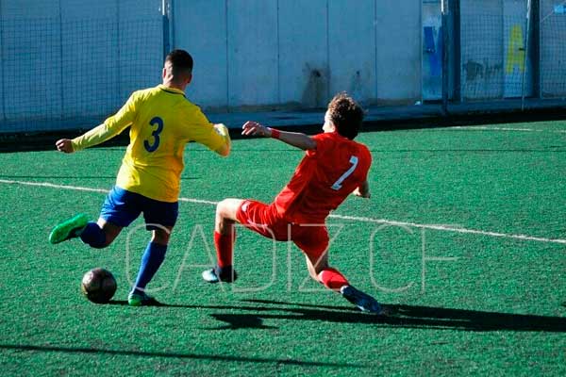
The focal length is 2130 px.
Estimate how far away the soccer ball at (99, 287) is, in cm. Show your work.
Endpoints: (80, 285), (117, 285)
Actual size ≈ 22.9 cm
Apparent size = 117 - 80 = 37 px
Depth = focal length · actual size / apparent size = 2130 · 22.9 / 37 = 1318.3 cm
